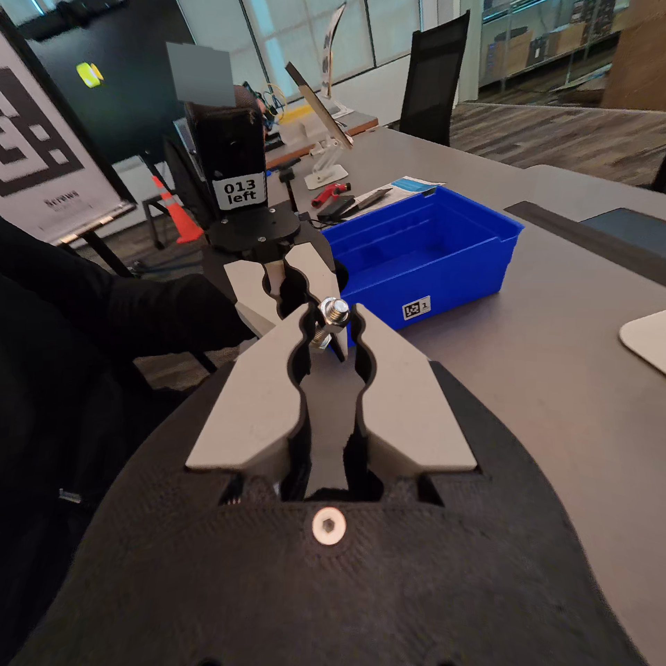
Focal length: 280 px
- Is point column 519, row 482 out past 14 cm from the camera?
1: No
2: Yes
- 1
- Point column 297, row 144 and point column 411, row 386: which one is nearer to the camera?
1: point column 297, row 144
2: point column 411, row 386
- 2
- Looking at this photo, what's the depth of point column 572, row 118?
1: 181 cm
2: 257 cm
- 2
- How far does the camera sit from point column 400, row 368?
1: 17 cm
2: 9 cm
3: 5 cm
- 2
